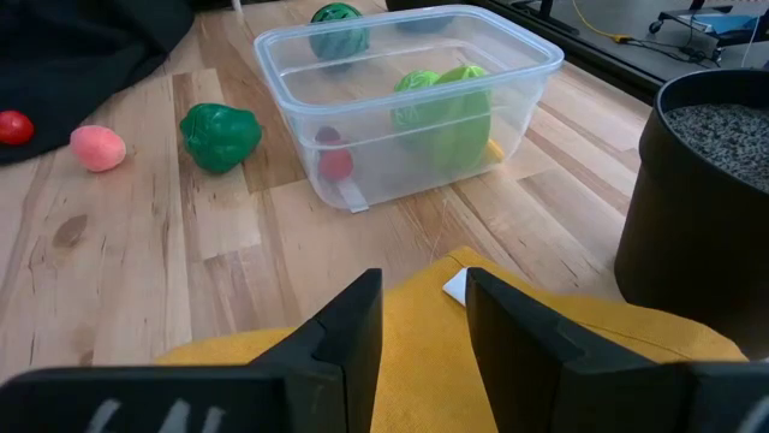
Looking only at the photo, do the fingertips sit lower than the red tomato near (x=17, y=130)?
Yes.
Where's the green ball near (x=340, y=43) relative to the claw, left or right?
left
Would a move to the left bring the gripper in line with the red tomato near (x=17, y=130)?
Yes.
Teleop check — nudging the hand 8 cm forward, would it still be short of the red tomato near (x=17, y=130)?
Yes.
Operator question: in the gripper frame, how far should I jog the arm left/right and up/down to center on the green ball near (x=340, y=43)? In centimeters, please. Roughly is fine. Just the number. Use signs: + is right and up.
(-5, 7)
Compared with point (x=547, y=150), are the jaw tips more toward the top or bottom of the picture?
Bottom.
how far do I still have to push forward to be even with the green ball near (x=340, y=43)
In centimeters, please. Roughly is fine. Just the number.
22
